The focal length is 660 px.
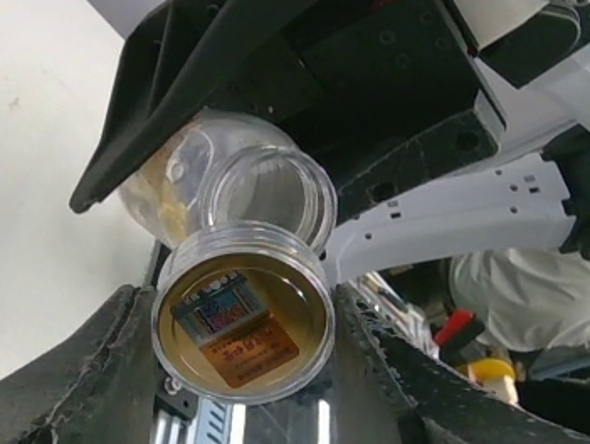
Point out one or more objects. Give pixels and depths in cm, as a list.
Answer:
- bottle [195,172]: 19.1 cm

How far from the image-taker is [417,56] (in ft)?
0.723

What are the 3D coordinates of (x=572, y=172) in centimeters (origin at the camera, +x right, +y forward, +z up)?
(20.3, 49.9, 3.7)

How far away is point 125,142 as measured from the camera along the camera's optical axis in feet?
0.674

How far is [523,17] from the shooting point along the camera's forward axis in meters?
0.219

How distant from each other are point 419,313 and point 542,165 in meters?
0.583

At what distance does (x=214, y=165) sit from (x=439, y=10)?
0.284ft

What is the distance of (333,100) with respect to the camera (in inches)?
9.53

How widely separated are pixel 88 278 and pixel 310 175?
1.168 ft

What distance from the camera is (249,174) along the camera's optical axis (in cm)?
17.9

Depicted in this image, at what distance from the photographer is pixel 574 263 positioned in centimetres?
169.8

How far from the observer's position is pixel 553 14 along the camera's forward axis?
0.958ft

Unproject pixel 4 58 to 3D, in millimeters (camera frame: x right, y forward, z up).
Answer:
(-236, 515, 133)

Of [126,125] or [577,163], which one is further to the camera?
[577,163]

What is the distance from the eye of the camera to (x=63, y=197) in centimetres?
50.7

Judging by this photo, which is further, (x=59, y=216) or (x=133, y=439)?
(x=59, y=216)

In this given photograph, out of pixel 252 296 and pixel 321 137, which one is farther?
pixel 321 137

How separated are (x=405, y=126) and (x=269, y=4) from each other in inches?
2.60
